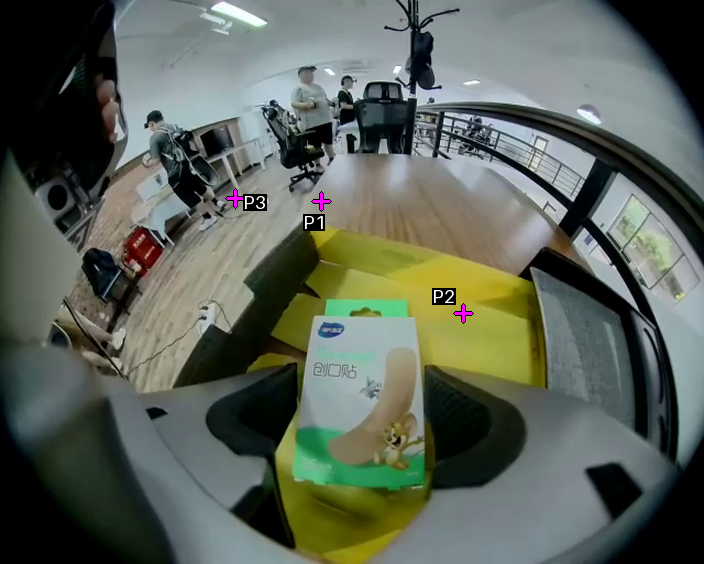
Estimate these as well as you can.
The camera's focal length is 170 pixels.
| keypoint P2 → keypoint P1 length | 27.3 cm |
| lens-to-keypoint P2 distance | 13.1 cm |
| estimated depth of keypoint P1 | 27.3 cm |
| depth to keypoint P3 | 212.9 cm |
